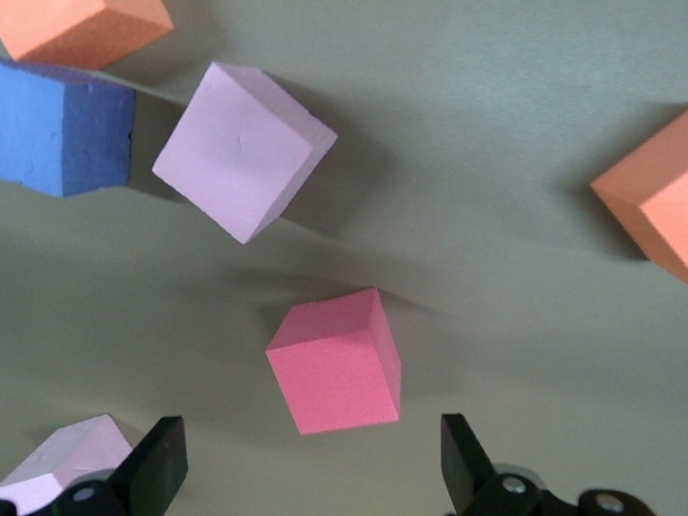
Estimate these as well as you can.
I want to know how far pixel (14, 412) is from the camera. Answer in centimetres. 37.6
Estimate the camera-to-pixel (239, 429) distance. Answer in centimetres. 33.9
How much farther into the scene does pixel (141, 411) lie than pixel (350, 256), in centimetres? 7.5
